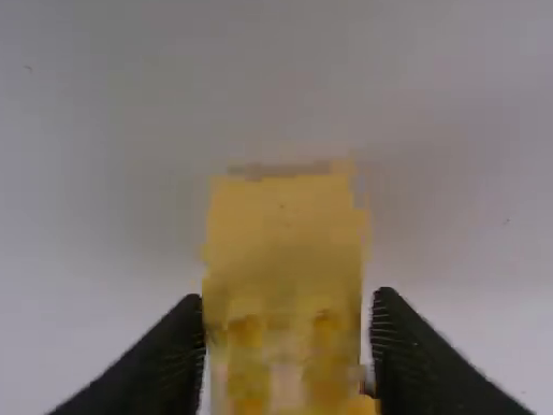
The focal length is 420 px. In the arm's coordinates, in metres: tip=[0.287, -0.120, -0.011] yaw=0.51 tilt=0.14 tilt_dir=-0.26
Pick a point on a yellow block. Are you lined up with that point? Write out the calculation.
Yellow block: pixel (285, 248)
Spot straight below the gripper: (290, 314)
Error right in the picture ≈ -0.001 m
Error up in the picture ≈ 0.021 m
Picture right, in the arm's axes = (cos(yaw), sin(yaw)) = (cos(0.51), sin(0.51)) = (0.873, 0.488)
Picture up, in the arm's axes = (-sin(yaw), cos(yaw)) = (-0.488, 0.873)
Move = error right × picture right + error up × picture up = -0.001 × (0.873, 0.488) + 0.021 × (-0.488, 0.873) = (-0.011, 0.018) m
New position = tip + move = (0.287, -0.120) + (-0.011, 0.018) = (0.276, -0.102) m
Length of the move = √((-0.011)² + 0.018²) = 0.021 m
Lined up (within 0.02 m)? 0.021 ≥ 0.02, so no
